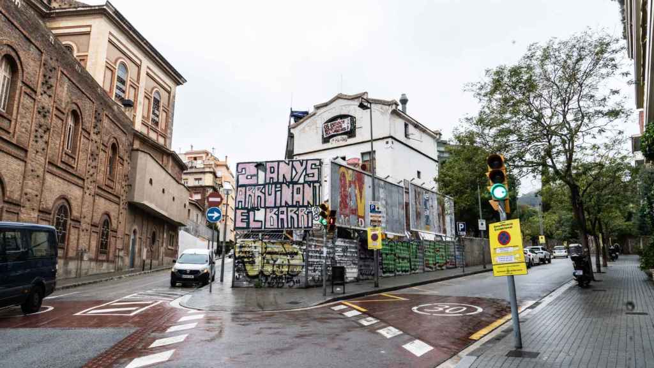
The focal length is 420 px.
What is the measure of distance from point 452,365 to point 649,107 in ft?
48.1

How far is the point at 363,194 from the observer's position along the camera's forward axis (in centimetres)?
2281

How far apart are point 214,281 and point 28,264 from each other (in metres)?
12.2

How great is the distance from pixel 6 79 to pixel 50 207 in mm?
6624

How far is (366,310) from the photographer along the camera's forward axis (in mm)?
11508

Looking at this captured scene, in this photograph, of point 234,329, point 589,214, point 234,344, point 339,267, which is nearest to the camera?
point 234,344

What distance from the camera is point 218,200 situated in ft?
52.4

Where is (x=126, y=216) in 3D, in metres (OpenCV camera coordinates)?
(-15.27, 2.51, 32.25)

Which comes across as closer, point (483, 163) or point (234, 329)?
point (234, 329)

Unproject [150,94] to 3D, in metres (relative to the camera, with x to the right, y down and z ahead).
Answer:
(-17.12, -8.70, 41.00)

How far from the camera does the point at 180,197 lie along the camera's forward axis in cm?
4525

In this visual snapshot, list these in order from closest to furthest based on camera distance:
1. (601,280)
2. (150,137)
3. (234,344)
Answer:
(234,344) → (601,280) → (150,137)

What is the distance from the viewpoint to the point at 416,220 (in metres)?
28.6

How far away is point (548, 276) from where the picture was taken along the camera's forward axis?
72.4 feet

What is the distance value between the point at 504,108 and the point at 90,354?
1749cm

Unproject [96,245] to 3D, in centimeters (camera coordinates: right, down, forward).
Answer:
(-1481, 396, 2720)

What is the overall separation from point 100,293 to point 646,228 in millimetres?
41229

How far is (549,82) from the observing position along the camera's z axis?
18453 millimetres

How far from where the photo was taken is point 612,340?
712cm

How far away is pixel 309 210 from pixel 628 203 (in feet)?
73.4

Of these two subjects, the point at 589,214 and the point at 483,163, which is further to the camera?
the point at 589,214

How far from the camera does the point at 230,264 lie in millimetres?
43438

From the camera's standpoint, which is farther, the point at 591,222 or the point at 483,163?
the point at 591,222
